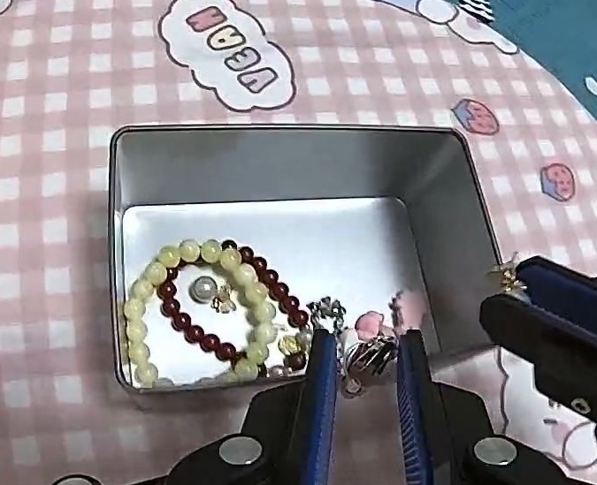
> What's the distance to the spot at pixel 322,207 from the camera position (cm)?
About 26.7 cm
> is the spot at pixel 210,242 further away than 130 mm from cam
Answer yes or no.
Yes
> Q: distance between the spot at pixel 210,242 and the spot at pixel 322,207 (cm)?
About 6.2 cm
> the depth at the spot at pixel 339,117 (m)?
About 0.293 m
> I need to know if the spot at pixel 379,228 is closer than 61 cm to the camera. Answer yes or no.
Yes
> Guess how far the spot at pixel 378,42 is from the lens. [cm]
About 32.2 cm
